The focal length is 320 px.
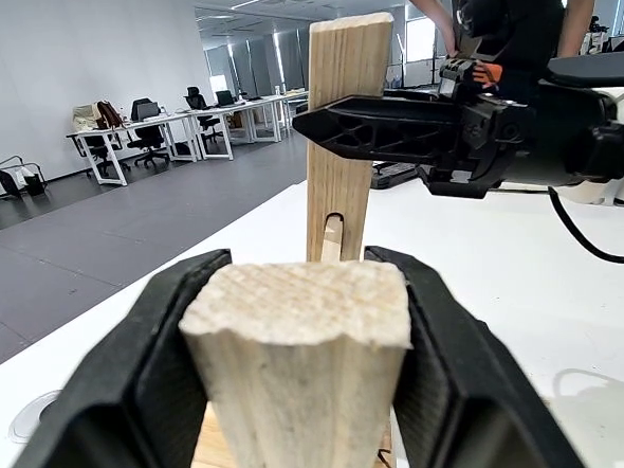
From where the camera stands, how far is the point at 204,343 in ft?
0.202

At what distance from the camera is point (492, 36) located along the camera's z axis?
0.146m

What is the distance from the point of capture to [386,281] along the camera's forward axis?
70mm

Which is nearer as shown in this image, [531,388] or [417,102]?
[531,388]

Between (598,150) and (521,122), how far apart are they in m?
0.045

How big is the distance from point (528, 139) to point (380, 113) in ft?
0.236

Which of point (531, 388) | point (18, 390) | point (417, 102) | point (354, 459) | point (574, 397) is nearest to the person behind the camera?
point (531, 388)

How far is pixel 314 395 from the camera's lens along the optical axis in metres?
0.065

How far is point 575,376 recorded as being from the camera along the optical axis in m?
0.259

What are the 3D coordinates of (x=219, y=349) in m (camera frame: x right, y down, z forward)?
(-0.018, 0.023, 0.062)

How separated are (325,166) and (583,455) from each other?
0.850 feet

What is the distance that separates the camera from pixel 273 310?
65mm

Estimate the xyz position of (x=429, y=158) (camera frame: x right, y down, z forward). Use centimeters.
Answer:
(5.8, -3.7, 15.8)

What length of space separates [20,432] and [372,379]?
0.392 m

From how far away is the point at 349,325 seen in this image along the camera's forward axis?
0.196ft

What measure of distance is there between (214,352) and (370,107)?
0.133 meters

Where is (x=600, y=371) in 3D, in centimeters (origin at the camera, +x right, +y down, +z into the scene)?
(24.5, 11.6, 26.0)

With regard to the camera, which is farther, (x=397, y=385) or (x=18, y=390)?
(x=18, y=390)

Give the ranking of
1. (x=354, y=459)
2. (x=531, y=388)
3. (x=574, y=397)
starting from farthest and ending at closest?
(x=574, y=397)
(x=354, y=459)
(x=531, y=388)

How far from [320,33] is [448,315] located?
5.65 inches

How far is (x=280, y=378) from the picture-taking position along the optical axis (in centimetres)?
6.4

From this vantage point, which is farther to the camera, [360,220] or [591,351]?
[591,351]

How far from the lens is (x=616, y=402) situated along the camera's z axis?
0.233m
